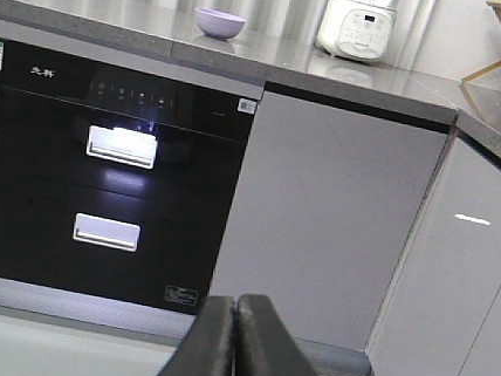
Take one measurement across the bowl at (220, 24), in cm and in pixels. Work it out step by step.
True size ≈ 11.7 cm
Endpoints: (195, 18), (239, 30)
Apparent size = sqrt((239 - 195)^2 + (30 - 18)^2) = 46 px
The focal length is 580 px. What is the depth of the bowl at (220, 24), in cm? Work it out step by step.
Distance from the camera = focal length * true size / apparent size = 580 * 11.7 / 46 = 147.5 cm
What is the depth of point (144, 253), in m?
1.56
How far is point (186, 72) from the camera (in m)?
1.37
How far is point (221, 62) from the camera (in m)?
1.34
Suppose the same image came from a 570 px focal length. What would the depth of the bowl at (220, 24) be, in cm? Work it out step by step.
Distance from the camera = focal length * true size / apparent size = 570 * 11.7 / 46 = 145.0 cm
